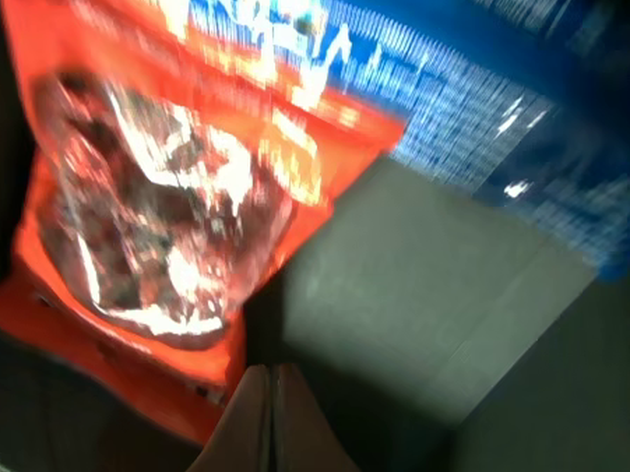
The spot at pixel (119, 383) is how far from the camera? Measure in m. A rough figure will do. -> ~0.17 m
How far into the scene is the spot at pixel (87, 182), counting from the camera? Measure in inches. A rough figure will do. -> ~5 in
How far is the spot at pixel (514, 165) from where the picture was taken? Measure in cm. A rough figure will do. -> ~11 cm
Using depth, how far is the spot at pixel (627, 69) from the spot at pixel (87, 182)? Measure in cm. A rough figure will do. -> ~14 cm
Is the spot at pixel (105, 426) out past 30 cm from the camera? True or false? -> false
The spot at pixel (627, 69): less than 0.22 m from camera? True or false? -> true
